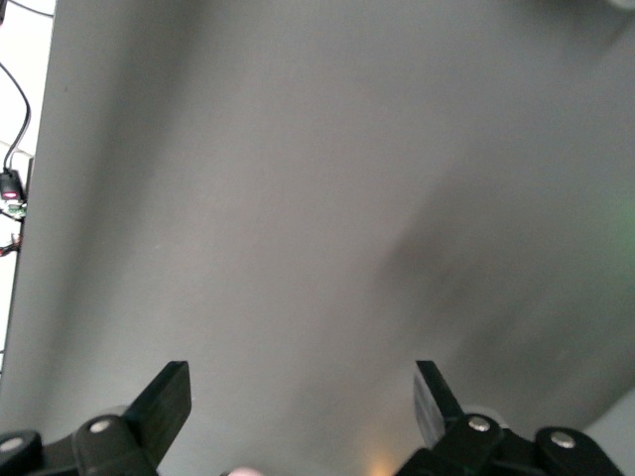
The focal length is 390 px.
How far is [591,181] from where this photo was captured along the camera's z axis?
578mm

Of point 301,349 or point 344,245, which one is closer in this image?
point 344,245

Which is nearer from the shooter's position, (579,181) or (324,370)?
(579,181)

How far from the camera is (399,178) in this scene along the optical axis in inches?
23.77

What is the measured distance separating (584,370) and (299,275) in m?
0.580

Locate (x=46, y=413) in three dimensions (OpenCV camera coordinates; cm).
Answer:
(-69.0, 43.8, 95.8)

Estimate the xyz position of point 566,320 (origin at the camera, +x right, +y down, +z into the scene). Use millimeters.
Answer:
(445, 147, 688)

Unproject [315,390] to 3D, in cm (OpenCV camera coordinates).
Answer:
(-1.1, 32.5, 82.6)

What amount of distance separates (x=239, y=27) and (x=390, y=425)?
2.714ft

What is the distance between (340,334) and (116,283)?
0.452 meters

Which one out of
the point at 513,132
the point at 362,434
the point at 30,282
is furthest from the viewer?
the point at 362,434

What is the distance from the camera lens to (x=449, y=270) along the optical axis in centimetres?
66.5

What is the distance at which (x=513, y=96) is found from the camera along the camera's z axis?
0.537 m

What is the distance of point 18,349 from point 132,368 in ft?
0.882

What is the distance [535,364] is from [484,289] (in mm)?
209

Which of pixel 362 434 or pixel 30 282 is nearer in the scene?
pixel 30 282

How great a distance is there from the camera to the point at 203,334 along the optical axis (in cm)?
78.7

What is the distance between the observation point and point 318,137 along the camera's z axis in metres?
0.588

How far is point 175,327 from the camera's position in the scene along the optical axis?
2.579 ft

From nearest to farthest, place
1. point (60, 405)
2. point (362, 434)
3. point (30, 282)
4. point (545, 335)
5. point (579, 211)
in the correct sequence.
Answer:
1. point (579, 211)
2. point (545, 335)
3. point (30, 282)
4. point (362, 434)
5. point (60, 405)

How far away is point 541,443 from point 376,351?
0.687 metres

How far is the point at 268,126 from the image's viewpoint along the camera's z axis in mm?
588

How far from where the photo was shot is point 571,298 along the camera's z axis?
0.668 m
